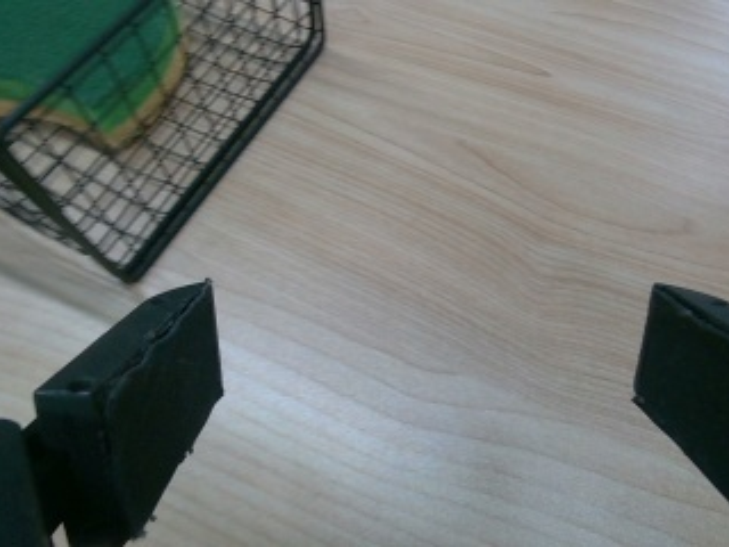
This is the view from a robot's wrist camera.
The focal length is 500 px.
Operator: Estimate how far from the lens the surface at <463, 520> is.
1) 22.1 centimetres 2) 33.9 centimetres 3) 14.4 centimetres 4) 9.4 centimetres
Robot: 3) 14.4 centimetres
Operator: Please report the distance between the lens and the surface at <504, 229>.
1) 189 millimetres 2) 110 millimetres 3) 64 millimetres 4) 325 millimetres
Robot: 1) 189 millimetres
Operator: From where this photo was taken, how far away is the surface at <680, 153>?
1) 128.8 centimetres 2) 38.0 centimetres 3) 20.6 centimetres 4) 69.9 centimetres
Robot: 3) 20.6 centimetres
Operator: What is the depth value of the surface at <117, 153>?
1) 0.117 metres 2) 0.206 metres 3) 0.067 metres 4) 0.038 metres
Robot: 2) 0.206 metres
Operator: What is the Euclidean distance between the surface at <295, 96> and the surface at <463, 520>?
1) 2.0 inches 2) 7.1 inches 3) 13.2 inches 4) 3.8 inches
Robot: 2) 7.1 inches
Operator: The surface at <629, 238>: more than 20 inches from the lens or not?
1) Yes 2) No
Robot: 2) No
